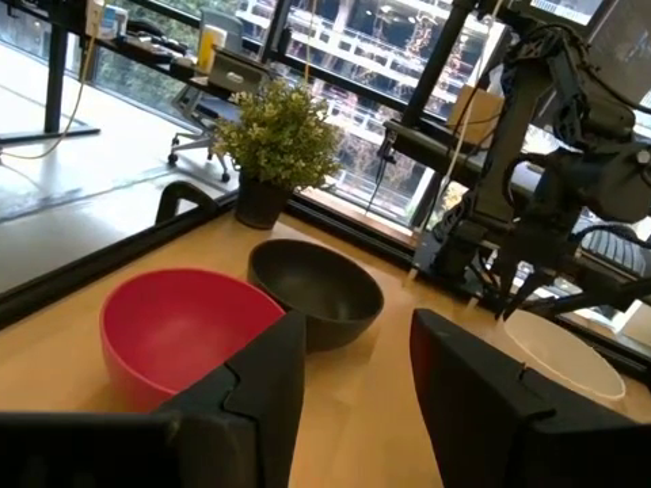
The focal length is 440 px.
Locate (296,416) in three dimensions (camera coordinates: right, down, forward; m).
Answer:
(-0.006, 0.037, 0.092)

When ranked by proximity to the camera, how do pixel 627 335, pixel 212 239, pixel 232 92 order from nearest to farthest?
1. pixel 212 239
2. pixel 627 335
3. pixel 232 92

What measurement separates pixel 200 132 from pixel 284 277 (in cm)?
332.8

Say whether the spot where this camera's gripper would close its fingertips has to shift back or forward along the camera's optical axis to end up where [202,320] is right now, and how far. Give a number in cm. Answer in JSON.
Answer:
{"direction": "forward", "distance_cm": 28.9}

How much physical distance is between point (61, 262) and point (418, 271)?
1635mm

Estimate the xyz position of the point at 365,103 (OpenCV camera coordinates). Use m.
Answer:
(0.303, -1.074, 3.377)

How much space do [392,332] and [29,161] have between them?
8.585 feet

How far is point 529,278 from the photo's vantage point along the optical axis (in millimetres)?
531

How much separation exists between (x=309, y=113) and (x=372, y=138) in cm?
290.7

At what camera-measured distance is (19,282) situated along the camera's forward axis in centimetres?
160.4

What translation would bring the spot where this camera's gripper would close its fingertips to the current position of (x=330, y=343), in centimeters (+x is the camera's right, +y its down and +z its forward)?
(-0.3, 7.9, 32.6)

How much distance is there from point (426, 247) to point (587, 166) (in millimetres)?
372

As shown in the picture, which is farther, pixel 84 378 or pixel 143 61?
pixel 143 61

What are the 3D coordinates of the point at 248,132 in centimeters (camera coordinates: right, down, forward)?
(-10.4, -15.1, 59.3)

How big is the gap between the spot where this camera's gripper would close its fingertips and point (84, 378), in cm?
32.4

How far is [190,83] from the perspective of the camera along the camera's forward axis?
2.003 meters

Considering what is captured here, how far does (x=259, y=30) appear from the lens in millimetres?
3396

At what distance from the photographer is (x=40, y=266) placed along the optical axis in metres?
1.722

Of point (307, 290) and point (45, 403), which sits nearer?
point (45, 403)

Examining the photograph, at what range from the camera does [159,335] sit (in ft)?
1.226

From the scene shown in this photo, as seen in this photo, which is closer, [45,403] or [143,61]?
[45,403]

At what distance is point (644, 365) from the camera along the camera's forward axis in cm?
72.8

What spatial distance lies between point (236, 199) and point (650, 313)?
0.818m

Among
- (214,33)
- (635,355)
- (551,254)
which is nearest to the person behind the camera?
(551,254)

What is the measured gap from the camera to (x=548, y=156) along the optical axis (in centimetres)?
54.0

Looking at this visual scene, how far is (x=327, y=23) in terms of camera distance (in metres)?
3.264

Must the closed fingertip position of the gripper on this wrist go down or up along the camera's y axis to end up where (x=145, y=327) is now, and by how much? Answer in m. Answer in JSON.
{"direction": "down", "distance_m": 0.050}
